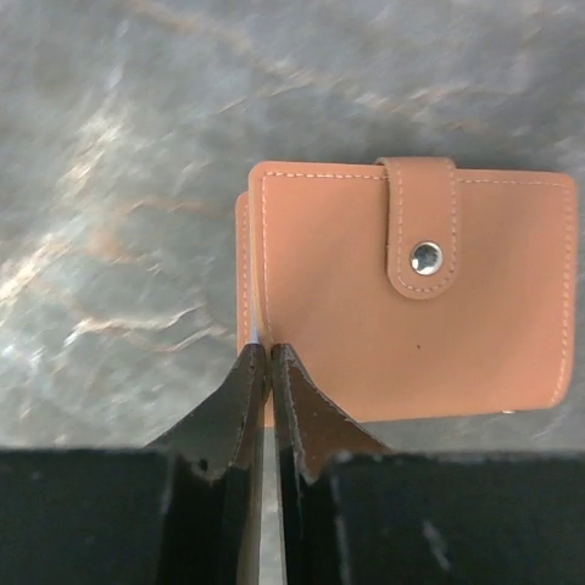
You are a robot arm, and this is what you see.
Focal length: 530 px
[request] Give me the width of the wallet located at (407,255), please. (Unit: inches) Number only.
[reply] 4.1
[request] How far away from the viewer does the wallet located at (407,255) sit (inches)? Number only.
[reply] 5.8
